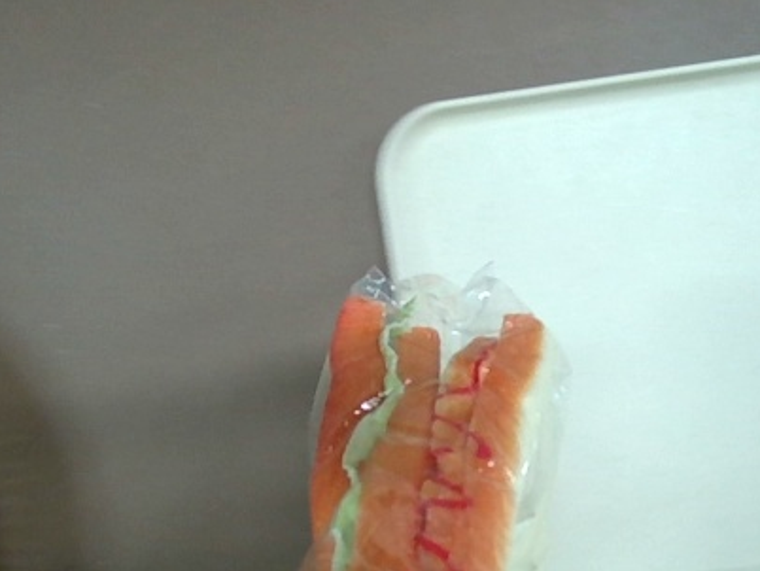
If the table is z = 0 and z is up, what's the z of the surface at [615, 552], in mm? approximately 0 mm
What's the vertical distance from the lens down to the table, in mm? approximately 357 mm
